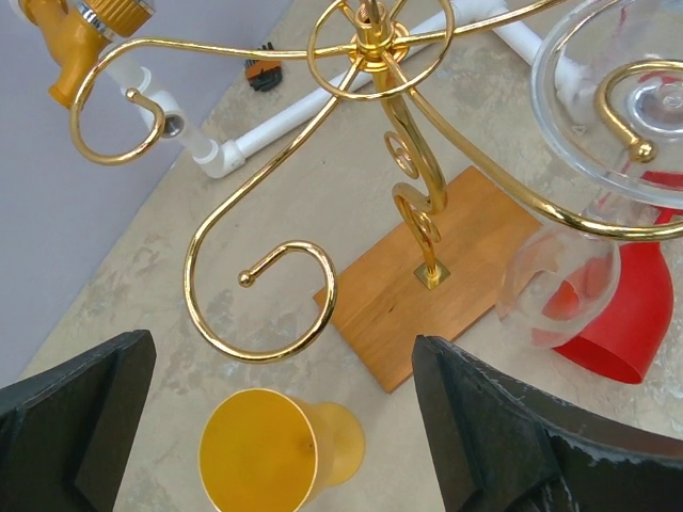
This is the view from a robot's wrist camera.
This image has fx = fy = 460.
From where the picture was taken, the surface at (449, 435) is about 0.109 m away.
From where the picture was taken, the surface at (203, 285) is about 0.524 m away.
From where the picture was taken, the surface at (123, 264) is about 0.560 m away.
